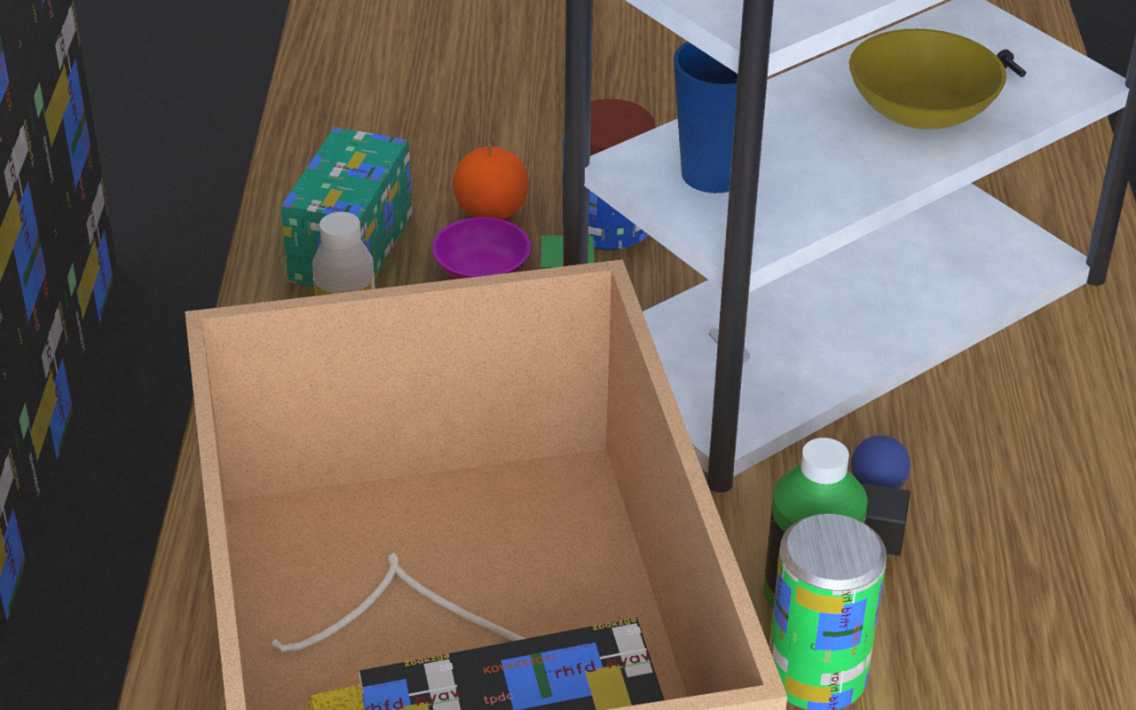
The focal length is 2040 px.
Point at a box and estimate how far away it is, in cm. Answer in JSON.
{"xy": [351, 187], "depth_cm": 163.2}
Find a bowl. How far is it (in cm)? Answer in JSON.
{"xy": [481, 248], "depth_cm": 169.4}
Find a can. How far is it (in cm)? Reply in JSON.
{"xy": [826, 610], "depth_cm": 125.7}
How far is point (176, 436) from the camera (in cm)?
241.0
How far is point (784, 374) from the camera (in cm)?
155.6
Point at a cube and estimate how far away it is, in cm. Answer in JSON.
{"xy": [887, 515], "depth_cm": 141.5}
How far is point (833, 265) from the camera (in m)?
1.66
